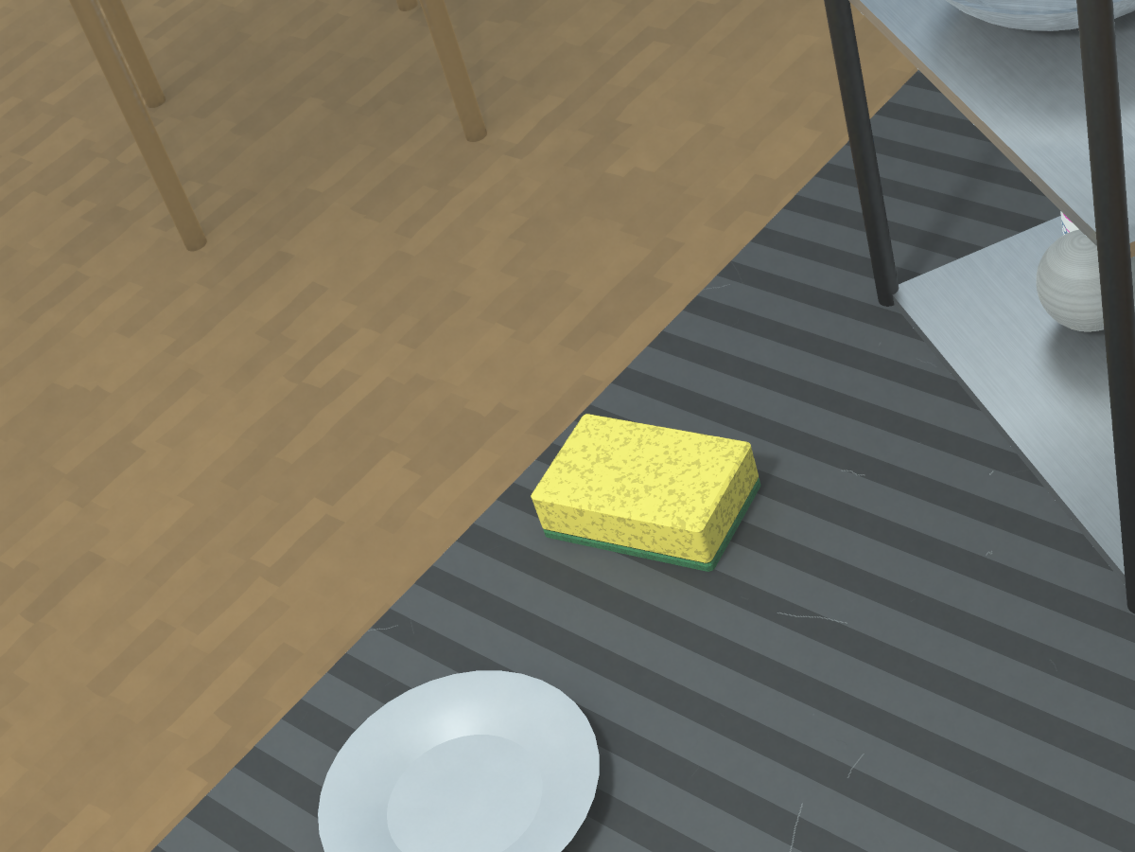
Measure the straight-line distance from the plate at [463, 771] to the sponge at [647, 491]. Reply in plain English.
The plate at [463, 771] and the sponge at [647, 491] are 18.1 cm apart.
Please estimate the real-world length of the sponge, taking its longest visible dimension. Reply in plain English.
The maximum extent of the sponge is roughly 11.2 cm.
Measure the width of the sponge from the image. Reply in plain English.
A gripper closing on the sponge needs an opening of about 7.3 cm.
